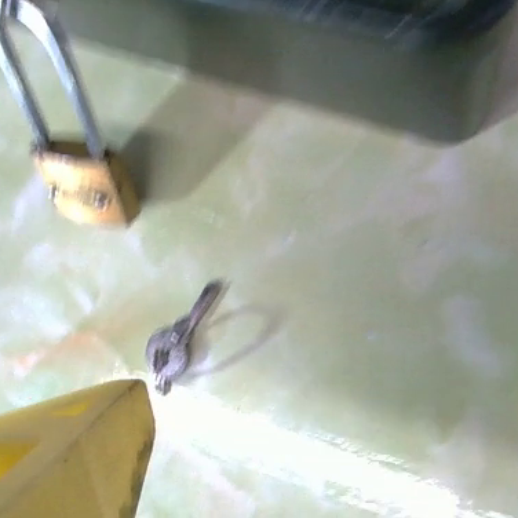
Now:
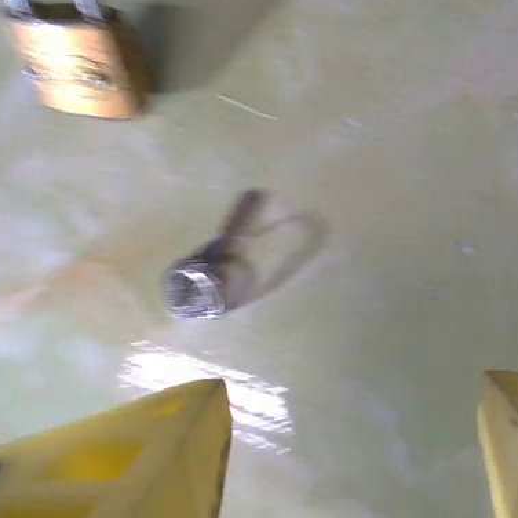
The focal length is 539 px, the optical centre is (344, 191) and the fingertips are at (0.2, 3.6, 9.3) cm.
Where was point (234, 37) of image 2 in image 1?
[205, 162]
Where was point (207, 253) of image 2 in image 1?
[176, 327]
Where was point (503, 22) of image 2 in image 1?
[402, 167]
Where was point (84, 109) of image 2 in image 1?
[85, 219]
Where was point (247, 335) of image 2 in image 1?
[211, 397]
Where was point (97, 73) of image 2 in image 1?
[97, 195]
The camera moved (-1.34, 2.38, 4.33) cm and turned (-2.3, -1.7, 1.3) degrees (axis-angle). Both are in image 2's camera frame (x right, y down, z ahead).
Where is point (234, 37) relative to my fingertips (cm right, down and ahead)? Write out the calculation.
Same point in image 1: (205, 162)
Lens distortion: small
Without the rotation = (205, 162) rotated by (2.3, 1.7, -1.3) degrees = (221, 144)
Shift in y = 144 - 37 = 107 px
Pixels from centre = 144 - 191 = -47 px
Depth = (focal length * move down - pixels from centre * move ahead) / shift = (539 * 2.38 - (-47) * 4.33) / 107 = (1282.82 - (-203.51)) / 107 = 1486.33 / 107 = 13.9 cm
Right of the camera = (x - centre x) * depth / focal length = (234 - 344) * 13.9 / 539 = -2.8 cm
Down from the camera = (y - centre y) * depth / focal length = (37 - 191) * 13.9 / 539 = -4.0 cm
Offset = (right, down, depth) - fingertips = (-2.8, -4.0, 13.9) - (0.2, 3.6, 9.3) = (-3.0, -7.6, 4.6) cm
Would the fingertips close on that exact spot? no
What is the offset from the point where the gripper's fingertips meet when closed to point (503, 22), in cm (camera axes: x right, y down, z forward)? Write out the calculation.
Same point in image 1: (402, 167)
Lens distortion: small
Without the rotation = (402, 167) rotated by (2.3, 1.7, -1.3) degrees = (418, 144)
Shift in y = 144 - 22 = 122 px
Pixels from centre = 144 - 191 = -47 px
Depth = (focal length * move down - pixels from centre * move ahead) / shift = (539 * 2.38 - (-47) * 4.33) / 122 = (1282.82 - (-203.51)) / 122 = 1486.33 / 122 = 12.2 cm
Right of the camera = (x - centre x) * depth / focal length = (503 - 344) * 12.2 / 539 = 3.6 cm
Down from the camera = (y - centre y) * depth / focal length = (22 - 191) * 12.2 / 539 = -3.8 cm
Offset = (right, down, depth) - fingertips = (3.6, -3.8, 12.2) - (0.2, 3.6, 9.3) = (3.4, -7.4, 2.9) cm
Would the fingertips close on that exact spot? no
